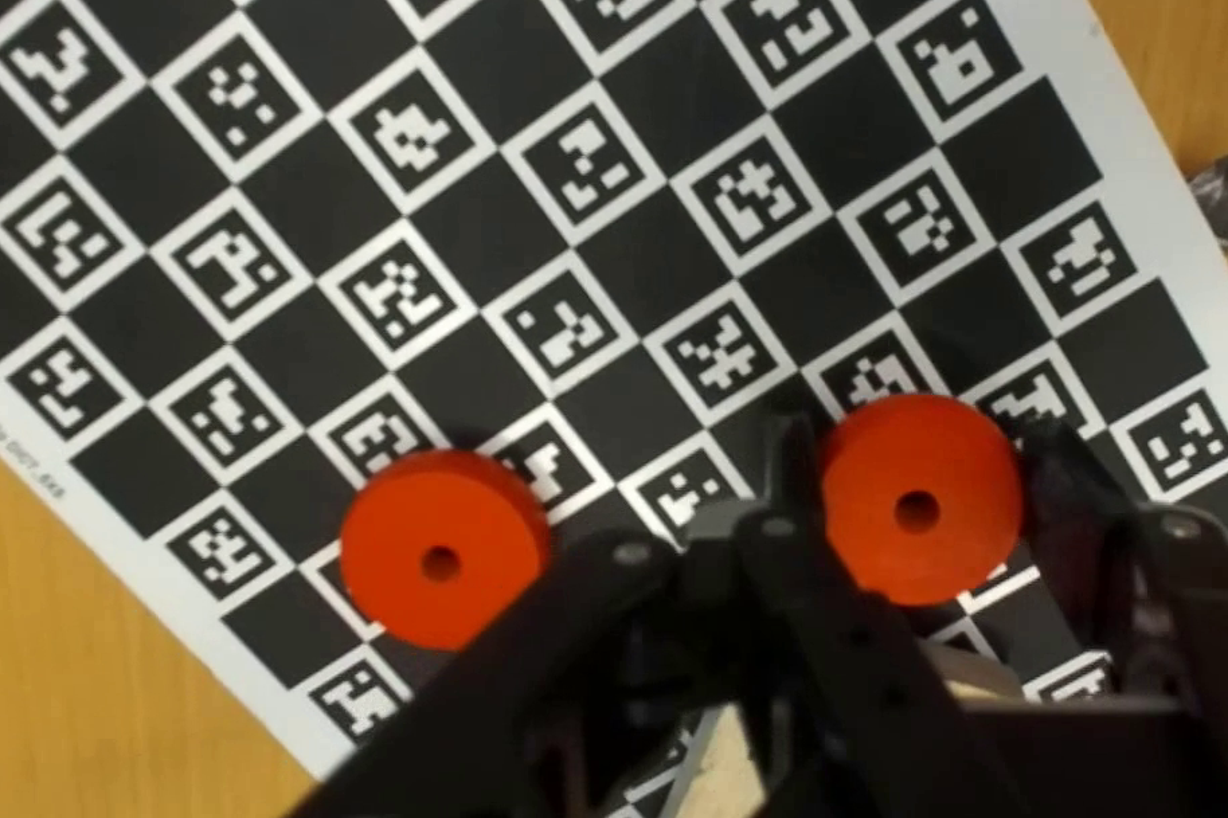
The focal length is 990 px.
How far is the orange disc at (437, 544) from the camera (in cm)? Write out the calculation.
Physical size ~ 3.7 cm
Opposite edges: (368, 614), (511, 471)
Apparent size = sqrt((511 - 368)**2 + (614 - 471)**2) = 202 px
Depth = focal length * physical size / apparent size = 990 * 3.7 / 202 = 18.1 cm
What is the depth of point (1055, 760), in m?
0.089
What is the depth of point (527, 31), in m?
0.156
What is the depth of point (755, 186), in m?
0.163
